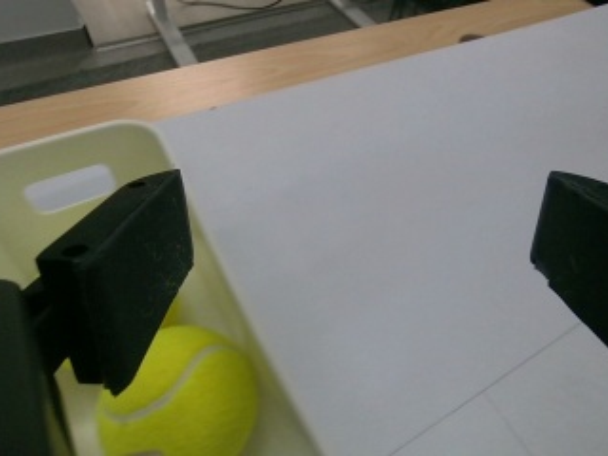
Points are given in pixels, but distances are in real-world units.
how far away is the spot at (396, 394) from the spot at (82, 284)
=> About 7.9 inches
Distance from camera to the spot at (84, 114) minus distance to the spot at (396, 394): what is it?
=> About 6.5 inches
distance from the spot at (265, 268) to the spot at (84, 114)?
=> About 9.8 inches
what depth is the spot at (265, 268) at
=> About 10.8 inches
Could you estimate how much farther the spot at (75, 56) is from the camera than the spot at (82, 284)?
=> About 60.3 inches
